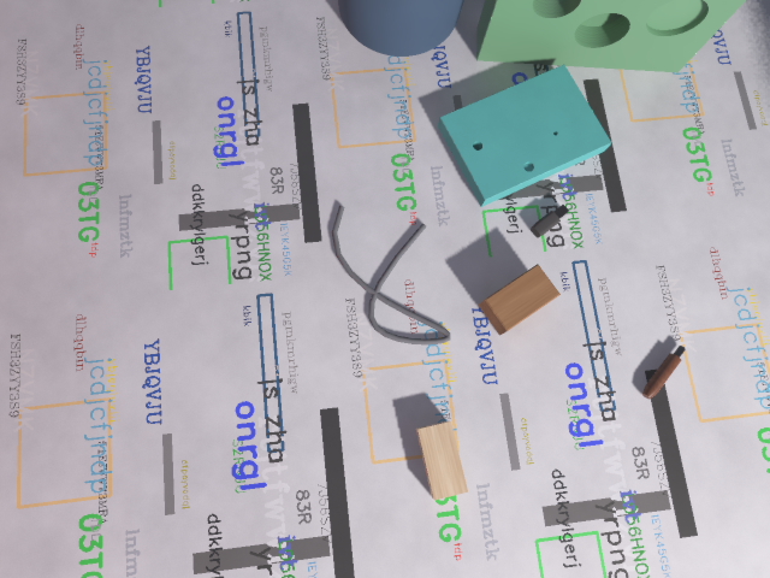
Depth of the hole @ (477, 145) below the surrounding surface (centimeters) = 1
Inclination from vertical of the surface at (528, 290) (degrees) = 90
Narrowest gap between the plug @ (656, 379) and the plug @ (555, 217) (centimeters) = 14
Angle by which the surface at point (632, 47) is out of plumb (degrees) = 0
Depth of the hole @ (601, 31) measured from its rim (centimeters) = 2
